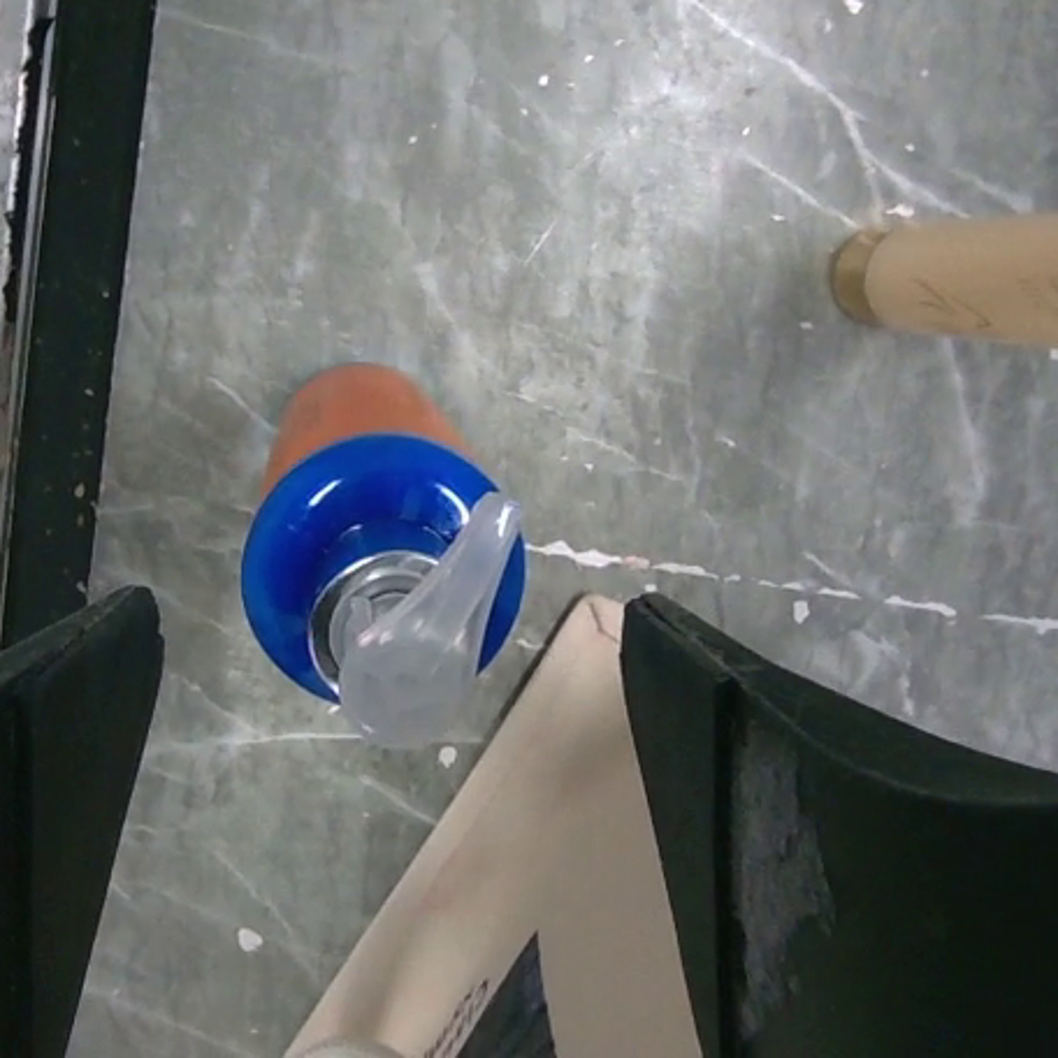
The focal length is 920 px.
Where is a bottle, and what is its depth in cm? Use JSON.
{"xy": [1019, 279], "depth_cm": 22.4}
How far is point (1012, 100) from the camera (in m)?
0.299
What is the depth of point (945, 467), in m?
0.331
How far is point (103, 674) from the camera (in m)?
0.117
